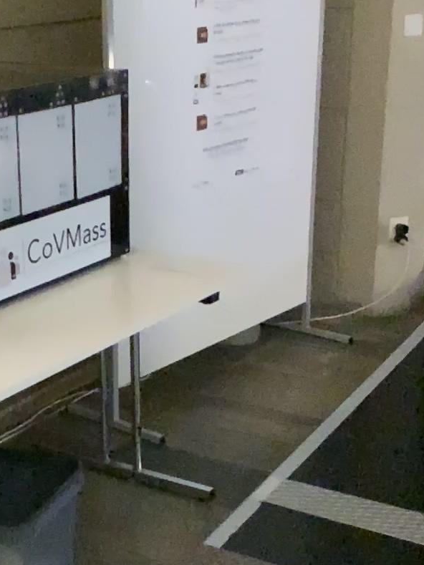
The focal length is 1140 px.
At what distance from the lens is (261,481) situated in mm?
3364

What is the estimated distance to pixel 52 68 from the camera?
168 inches

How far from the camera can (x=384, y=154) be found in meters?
4.80

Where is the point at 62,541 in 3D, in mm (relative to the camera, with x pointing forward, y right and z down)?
(2770, -365, 635)

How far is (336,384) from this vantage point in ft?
13.6

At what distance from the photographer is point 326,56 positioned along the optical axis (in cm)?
467

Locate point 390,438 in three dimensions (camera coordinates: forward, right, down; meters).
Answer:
(3.61, 0.55, 0.49)

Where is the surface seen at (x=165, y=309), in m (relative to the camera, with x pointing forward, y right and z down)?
(2.81, -0.12, 0.07)

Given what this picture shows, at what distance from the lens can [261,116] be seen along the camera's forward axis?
13.8ft

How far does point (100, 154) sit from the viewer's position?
306 cm

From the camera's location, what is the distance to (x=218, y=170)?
403 centimetres

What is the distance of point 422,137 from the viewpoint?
4923 millimetres
